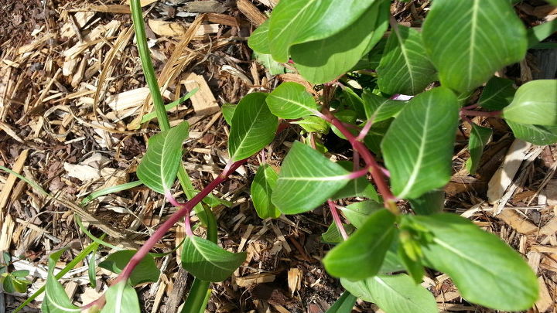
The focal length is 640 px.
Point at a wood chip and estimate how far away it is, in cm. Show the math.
Position in the image: (507, 170)
Opposite edges: (489, 202), (524, 141)
Apparent size = sqrt((524 - 489)^2 + (202 - 141)^2) = 70 px
True size: about 6.0 cm
Distance from the camera = focal length * true size / apparent size = 640 * 6.0 / 70 = 54.9 cm
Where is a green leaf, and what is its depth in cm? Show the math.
Position in the image: (479, 263)
Opposite edges: (408, 216), (533, 303)
Apparent size = sqrt((533 - 408)^2 + (303 - 216)^2) = 152 px
True size: about 7.5 cm
Distance from the camera = focal length * true size / apparent size = 640 * 7.5 / 152 = 31.6 cm
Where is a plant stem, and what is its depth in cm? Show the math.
Position in the image: (173, 219)
Opposite edges: (113, 283), (246, 159)
Apparent size = sqrt((246 - 113)^2 + (283 - 159)^2) = 182 px
True size: about 12.1 cm
Distance from the camera = focal length * true size / apparent size = 640 * 12.1 / 182 = 42.5 cm
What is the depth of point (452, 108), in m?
0.345
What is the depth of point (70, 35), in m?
0.660
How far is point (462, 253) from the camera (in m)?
0.318
